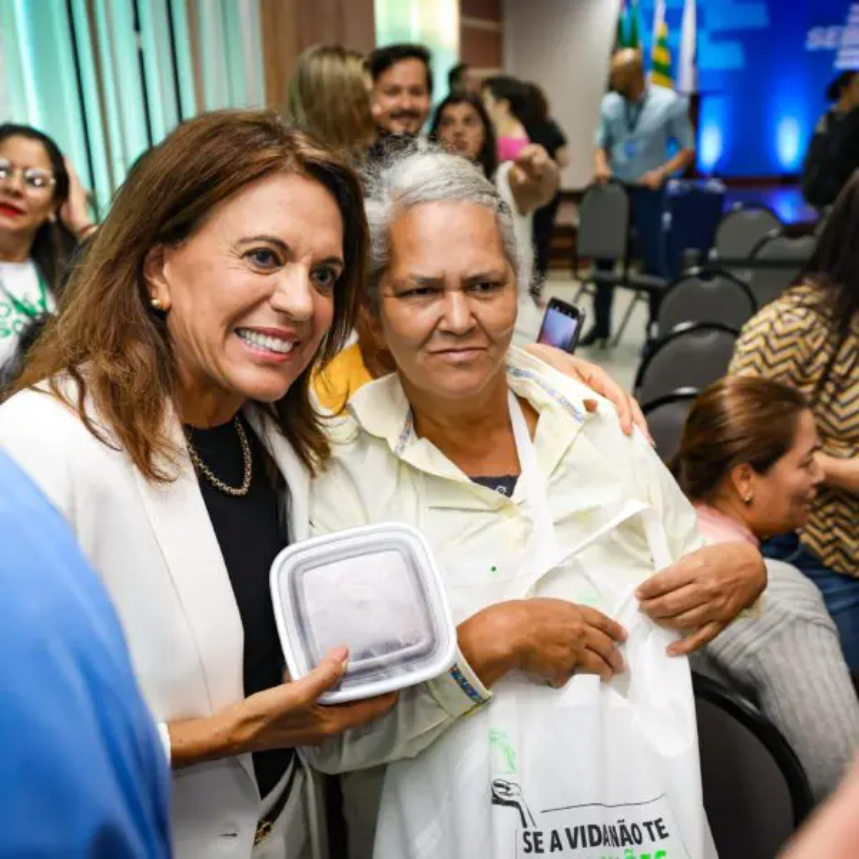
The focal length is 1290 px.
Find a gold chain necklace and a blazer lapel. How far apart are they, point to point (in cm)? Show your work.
Gold chain necklace: at (219, 481), depth: about 123.3 cm
Blazer lapel: at (198, 579), depth: about 114.0 cm
Offset across the image: about 8.2 cm
Depth offset = 123.3 - 114.0 = 9.3 cm
Distance = sqrt(offset across the image^2 + depth offset^2) = sqrt(8.2^2 + 9.3^2) = 12.4 cm
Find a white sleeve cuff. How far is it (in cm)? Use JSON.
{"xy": [458, 689], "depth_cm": 119.0}
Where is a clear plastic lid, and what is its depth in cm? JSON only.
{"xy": [364, 609], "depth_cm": 114.7}
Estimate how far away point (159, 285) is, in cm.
119.6
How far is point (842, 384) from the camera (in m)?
1.908
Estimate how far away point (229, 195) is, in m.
1.164
